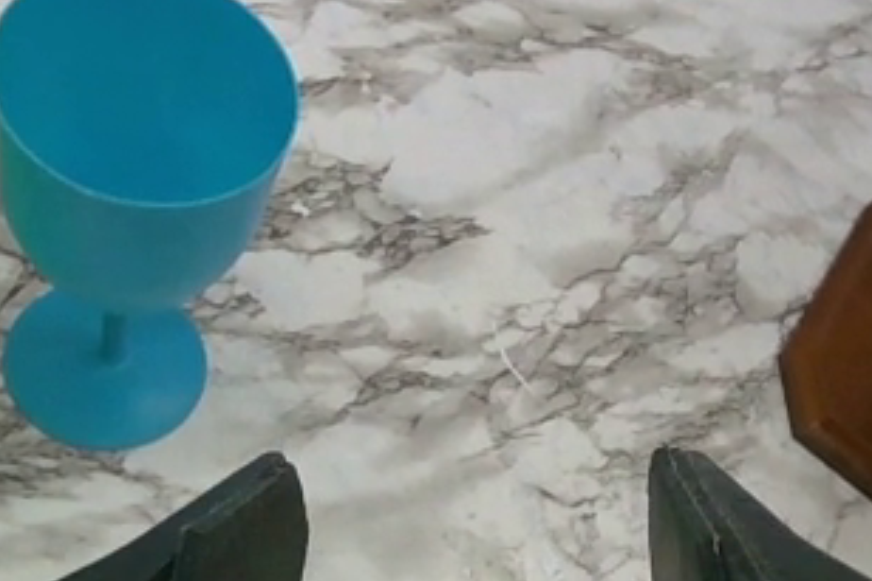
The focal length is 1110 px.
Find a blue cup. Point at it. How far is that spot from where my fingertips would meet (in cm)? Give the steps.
Where the fingertips would meet: at (474, 473), depth ≈ 14.9 cm
Blue cup: at (142, 94), depth ≈ 34.8 cm
Ahead = object depth - fingertip depth = 34.8 - 14.9 = 19.9 cm
Right of the fingertips ≈ -11.4 cm
Down from the fingertips ≈ -9.4 cm
Distance = √(ahead² + right² + down²) = √(19.9² + (-11.4)² + (-9.4)²) = 24.8 cm
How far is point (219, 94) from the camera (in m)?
0.34
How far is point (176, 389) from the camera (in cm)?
42.9
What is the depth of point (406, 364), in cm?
48.2
